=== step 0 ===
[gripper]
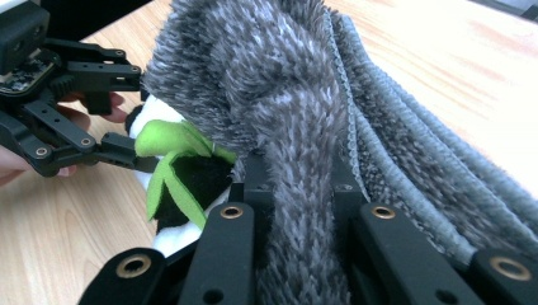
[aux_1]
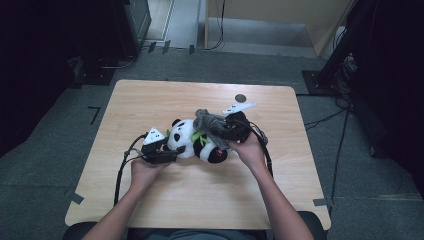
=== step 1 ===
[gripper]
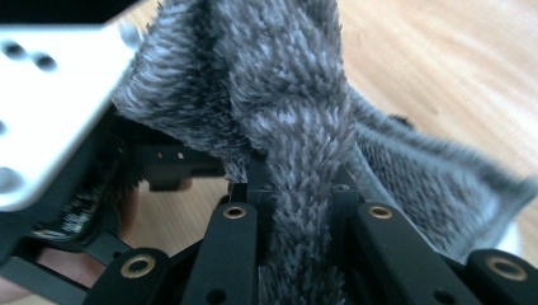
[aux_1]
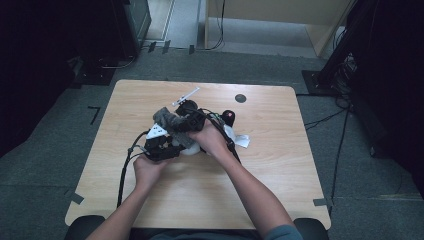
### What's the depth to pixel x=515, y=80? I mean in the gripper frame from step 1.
22.0 centimeters.

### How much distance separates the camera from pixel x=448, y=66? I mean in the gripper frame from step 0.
27.0 centimeters.

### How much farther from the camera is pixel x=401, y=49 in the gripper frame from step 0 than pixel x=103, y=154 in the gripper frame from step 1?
17.4 centimeters.

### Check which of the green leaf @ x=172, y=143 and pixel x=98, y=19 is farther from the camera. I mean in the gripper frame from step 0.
Pixel x=98, y=19.

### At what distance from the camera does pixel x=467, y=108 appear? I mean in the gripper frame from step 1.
21.9 centimeters.

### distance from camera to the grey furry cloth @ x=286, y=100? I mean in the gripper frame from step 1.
7.7 centimeters.

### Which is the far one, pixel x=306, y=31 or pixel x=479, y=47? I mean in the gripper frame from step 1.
Pixel x=479, y=47.

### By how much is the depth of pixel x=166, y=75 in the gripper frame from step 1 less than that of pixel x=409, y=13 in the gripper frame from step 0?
24.2 centimeters.

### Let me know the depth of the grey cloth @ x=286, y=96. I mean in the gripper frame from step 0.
8.3 centimeters.

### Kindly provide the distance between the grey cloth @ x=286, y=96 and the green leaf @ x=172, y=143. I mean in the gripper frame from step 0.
8.2 centimeters.

